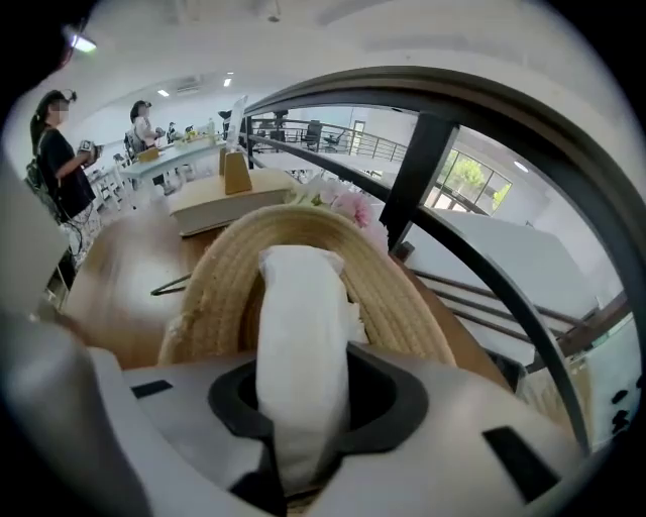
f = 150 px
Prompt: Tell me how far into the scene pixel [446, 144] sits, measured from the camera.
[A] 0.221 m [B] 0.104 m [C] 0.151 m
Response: [C] 0.151 m

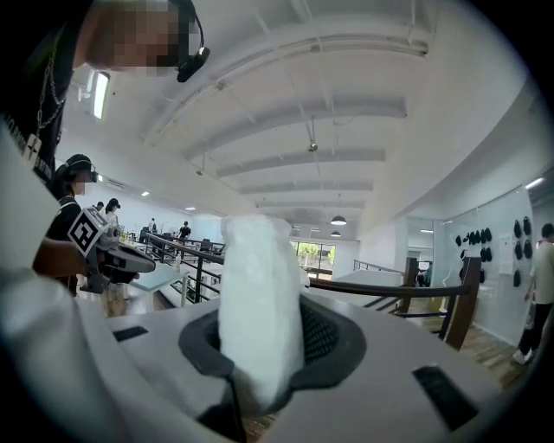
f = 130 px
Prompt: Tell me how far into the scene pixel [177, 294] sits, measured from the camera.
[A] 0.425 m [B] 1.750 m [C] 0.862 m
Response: [B] 1.750 m

